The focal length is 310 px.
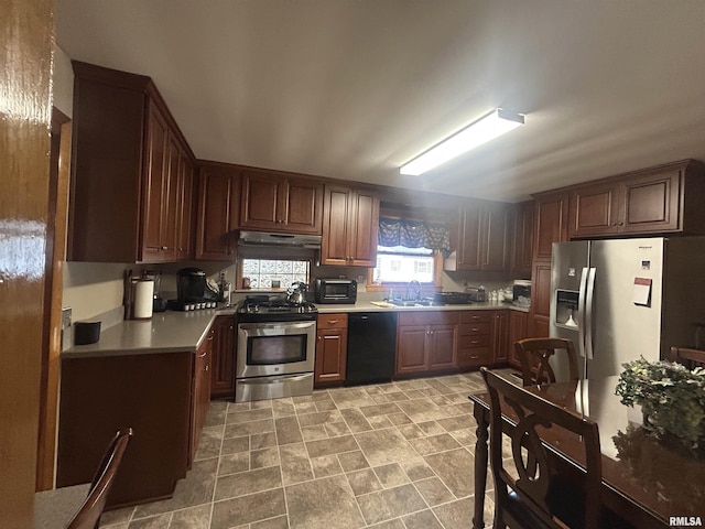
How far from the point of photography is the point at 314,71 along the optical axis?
1510 millimetres

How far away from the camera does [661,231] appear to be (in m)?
2.62

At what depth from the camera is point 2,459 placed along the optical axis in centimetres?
39

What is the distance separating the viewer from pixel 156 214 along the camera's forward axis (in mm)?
1948

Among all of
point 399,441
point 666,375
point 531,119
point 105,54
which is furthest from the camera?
point 399,441

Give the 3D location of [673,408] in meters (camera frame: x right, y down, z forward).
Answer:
(1.11, 0.50, 1.06)

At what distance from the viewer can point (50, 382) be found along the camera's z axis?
1.48 metres

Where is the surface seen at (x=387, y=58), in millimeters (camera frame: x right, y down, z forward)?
(157, -928, 1392)

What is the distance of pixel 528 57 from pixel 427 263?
10.4 feet

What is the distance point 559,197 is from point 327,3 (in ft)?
11.1

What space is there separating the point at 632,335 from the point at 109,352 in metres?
3.63

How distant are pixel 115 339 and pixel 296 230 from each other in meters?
1.93

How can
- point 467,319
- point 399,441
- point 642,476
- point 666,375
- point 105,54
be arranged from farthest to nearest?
point 467,319 → point 399,441 → point 105,54 → point 666,375 → point 642,476

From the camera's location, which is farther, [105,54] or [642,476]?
[105,54]

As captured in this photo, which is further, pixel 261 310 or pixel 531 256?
pixel 531 256

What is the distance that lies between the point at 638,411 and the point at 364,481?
1480 millimetres

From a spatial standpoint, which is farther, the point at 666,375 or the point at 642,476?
the point at 666,375

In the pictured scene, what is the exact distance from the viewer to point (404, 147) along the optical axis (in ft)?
7.91

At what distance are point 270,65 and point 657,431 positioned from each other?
219 cm

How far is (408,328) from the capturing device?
3557 mm

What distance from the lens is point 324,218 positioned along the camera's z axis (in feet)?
11.3

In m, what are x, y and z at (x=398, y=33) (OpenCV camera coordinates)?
(0.18, -0.93, 1.24)

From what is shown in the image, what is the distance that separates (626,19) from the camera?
1.10m
